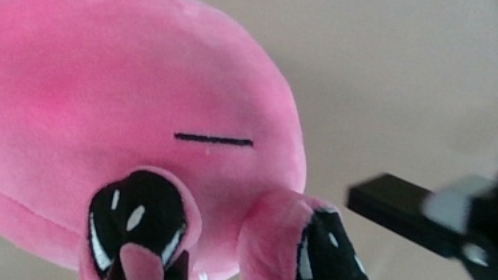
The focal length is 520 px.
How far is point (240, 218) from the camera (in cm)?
19.0
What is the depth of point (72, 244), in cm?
19.3
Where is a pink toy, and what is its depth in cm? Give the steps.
Pixel: (103, 118)
Edges: (64, 266), (270, 61)
Apparent size = √((270 - 64)² + (266 - 61)²) = 291 px
True size ≈ 11.7 cm
Depth = focal length × true size / apparent size = 520 × 11.7 / 291 = 20.9 cm
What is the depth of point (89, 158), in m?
0.19
